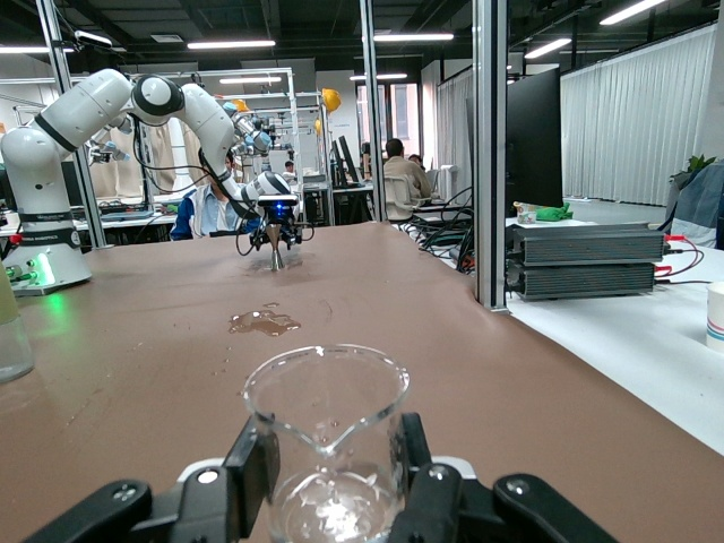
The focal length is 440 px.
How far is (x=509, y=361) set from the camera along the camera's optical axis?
0.576 m

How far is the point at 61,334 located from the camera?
0.799 meters

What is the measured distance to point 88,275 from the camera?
1.190 meters

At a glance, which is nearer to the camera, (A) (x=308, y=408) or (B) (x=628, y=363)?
(A) (x=308, y=408)

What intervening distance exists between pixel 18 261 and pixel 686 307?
56.65 inches

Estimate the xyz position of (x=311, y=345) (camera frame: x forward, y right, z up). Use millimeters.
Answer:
(683, -83, -113)

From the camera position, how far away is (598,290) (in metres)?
0.821

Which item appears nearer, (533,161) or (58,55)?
(533,161)

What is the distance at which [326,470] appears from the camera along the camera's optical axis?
5.17 inches

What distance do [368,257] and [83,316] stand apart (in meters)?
0.704

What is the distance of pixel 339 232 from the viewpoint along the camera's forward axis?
172.6 centimetres

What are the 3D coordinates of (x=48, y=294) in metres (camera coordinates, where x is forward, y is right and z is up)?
(1.089, -0.796, -0.054)

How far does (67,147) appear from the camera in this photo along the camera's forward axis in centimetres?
109.5

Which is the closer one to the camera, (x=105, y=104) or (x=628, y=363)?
(x=628, y=363)

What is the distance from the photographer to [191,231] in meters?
2.506

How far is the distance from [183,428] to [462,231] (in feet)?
3.600

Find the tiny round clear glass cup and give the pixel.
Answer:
[327,454]

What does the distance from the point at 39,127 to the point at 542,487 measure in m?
1.313
